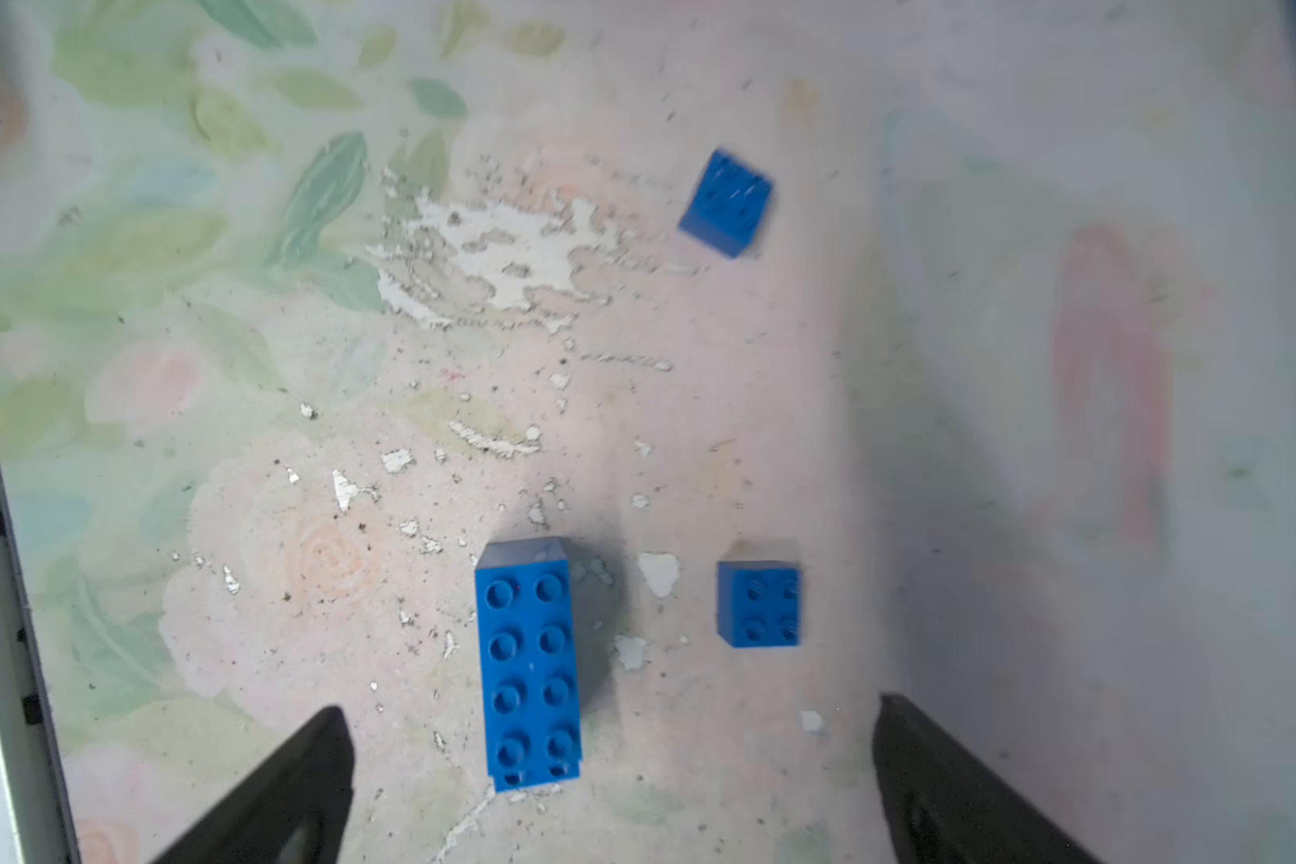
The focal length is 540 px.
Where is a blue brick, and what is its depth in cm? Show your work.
Pixel: (531, 696)
Edges: (481, 667), (575, 661)
Size in the image = sqrt((575 - 481)**2 + (667 - 661)**2) = 94 px
Physical size ~ 3.1 cm
Distance = focal length * physical size / size in the image = 540 * 3.1 / 94 = 17.8 cm
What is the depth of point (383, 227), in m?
0.232
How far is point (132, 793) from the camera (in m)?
0.206
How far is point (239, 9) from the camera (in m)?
0.227
